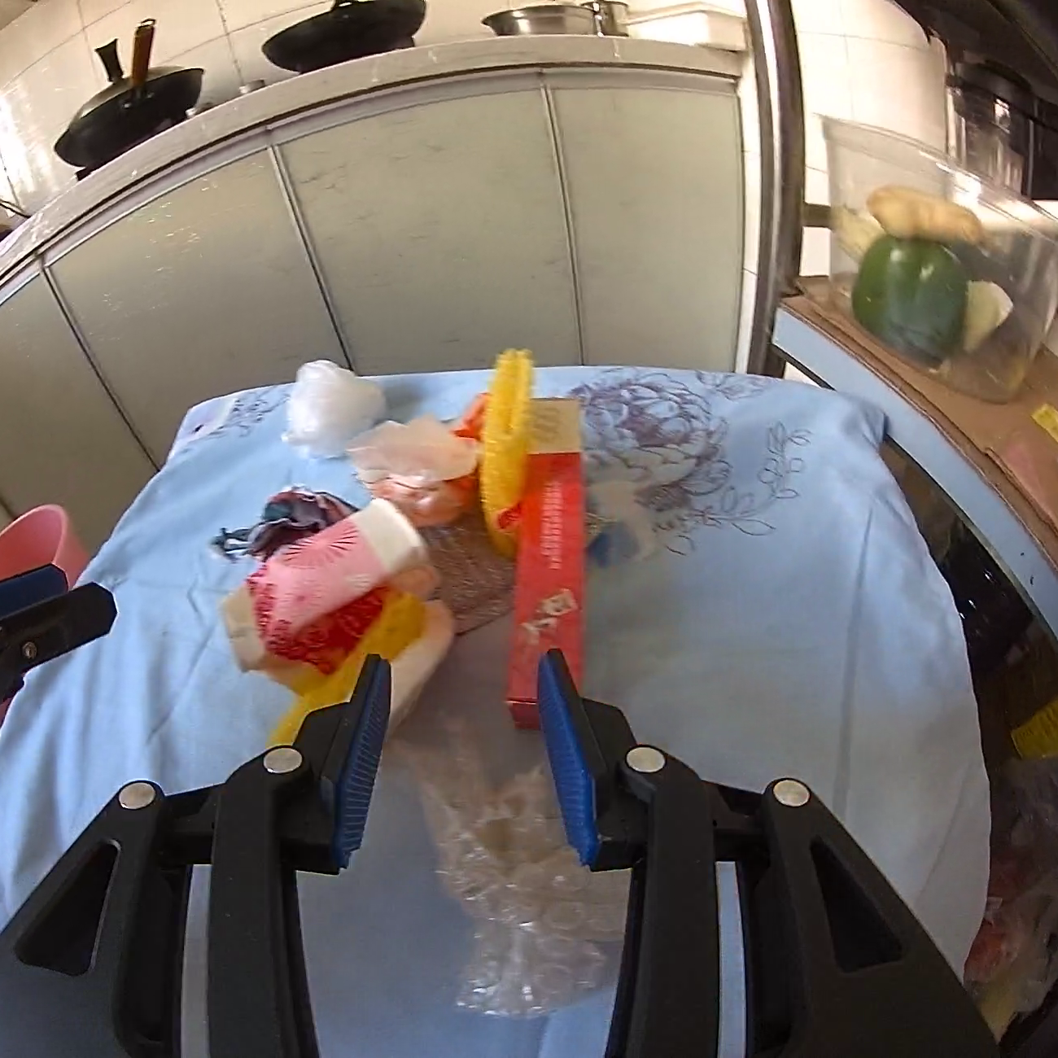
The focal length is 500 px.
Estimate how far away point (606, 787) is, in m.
0.074
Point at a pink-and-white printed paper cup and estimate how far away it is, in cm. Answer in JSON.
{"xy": [330, 587], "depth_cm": 17.8}
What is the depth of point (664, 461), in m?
0.255
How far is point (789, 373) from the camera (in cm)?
35.4
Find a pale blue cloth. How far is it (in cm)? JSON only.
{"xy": [745, 618], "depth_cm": 19.1}
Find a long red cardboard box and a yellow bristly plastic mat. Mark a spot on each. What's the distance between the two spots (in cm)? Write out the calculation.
Long red cardboard box: pixel (546, 587), depth ~ 17.2 cm
Yellow bristly plastic mat: pixel (509, 443), depth ~ 17.4 cm
Offset in the image plane ~ 5.2 cm
Depth offset = 17.4 - 17.2 = 0.2 cm
Distance = sqrt(offset in the image plane**2 + depth offset**2) = sqrt(5.2**2 + 0.2**2) = 5.2 cm
